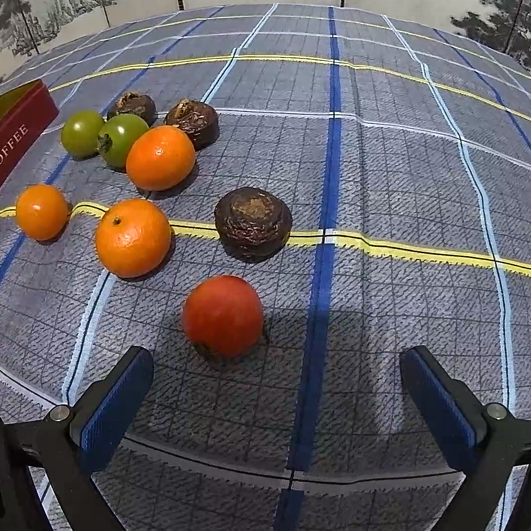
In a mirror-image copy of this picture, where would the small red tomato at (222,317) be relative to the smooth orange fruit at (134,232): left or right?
left

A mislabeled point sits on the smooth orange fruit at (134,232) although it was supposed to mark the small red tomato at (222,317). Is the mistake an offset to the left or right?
left

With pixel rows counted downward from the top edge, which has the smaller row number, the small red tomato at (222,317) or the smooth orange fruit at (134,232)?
the smooth orange fruit

